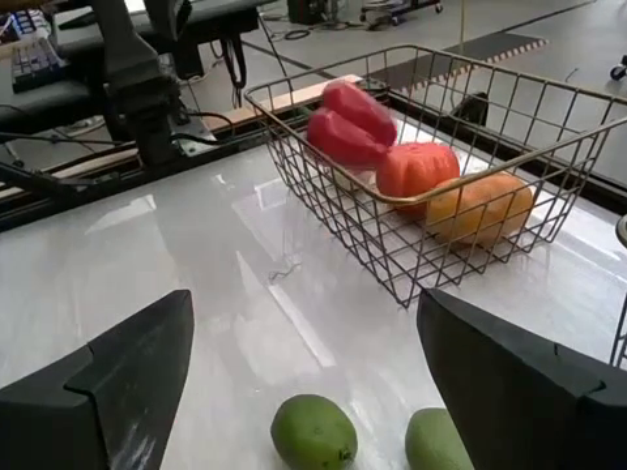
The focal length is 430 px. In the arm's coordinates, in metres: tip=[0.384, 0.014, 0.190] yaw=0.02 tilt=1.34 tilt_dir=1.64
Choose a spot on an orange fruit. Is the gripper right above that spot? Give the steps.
Orange fruit: pixel (481, 206)
Where the gripper would land: below the picture
Error right in the picture ≈ 0.148 m
Error up in the picture ≈ 0.230 m
Picture right, in the arm's axes = (cos(yaw), sin(yaw)) = (cos(0.02), sin(0.02)) = (1.000, 0.020)
Picture up, in the arm's axes = (-sin(yaw), cos(yaw)) = (-0.020, 1.000)
Move = error right · picture right + error up · picture up = 0.148 · (1.000, 0.020) + 0.230 · (-0.020, 1.000) = (0.143, 0.233) m
Target = tip + move = (0.384, 0.014) + (0.143, 0.233) = (0.527, 0.247) m
Length of the move = √(0.143² + 0.233²) = 0.273 m
Lined up (within 0.02 m)? 0.273 ≥ 0.02, so no
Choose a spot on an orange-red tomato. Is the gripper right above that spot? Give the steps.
Orange-red tomato: pixel (416, 166)
Where the gripper would land: below the picture
Error right in the picture ≈ 0.115 m
Error up in the picture ≈ 0.307 m
Picture right, in the arm's axes = (cos(yaw), sin(yaw)) = (cos(0.02), sin(0.02)) = (1.000, 0.020)
Picture up, in the arm's axes = (-sin(yaw), cos(yaw)) = (-0.020, 1.000)
Move = error right · picture right + error up · picture up = 0.115 · (1.000, 0.020) + 0.307 · (-0.020, 1.000) = (0.109, 0.309) m
Target = tip + move = (0.384, 0.014) + (0.109, 0.309) = (0.493, 0.323) m
Length of the move = √(0.109² + 0.309²) = 0.328 m
Lined up (within 0.02 m)? 0.328 ≥ 0.02, so no
